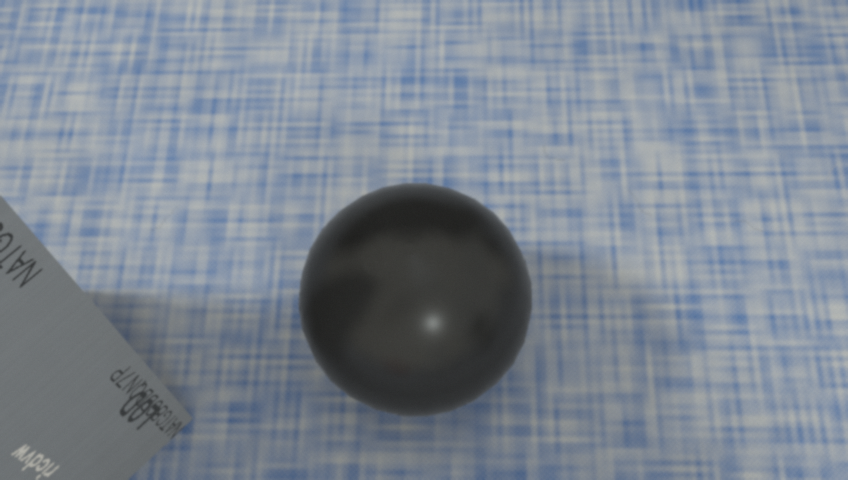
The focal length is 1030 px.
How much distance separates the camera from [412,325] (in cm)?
26.4

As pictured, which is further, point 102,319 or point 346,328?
point 346,328

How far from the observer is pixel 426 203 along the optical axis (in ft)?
0.908

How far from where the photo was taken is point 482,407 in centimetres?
31.6

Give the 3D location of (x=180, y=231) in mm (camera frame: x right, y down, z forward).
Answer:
(-82, -3, 347)

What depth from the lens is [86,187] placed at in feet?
1.166

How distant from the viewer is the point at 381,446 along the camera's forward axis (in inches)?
12.29

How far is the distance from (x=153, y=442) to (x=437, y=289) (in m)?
0.105

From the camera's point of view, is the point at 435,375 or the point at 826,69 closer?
the point at 435,375

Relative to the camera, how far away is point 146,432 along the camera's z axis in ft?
0.979

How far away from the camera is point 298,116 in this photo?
0.365m

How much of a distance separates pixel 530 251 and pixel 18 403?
167 millimetres

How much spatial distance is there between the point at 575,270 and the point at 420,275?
0.284ft

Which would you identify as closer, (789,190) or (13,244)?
(13,244)

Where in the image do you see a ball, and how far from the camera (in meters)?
[415, 299], 0.263 meters

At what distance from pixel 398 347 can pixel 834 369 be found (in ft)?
0.469

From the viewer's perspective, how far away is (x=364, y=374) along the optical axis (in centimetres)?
27.2

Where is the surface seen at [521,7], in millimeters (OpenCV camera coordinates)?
(36, -86, 382)
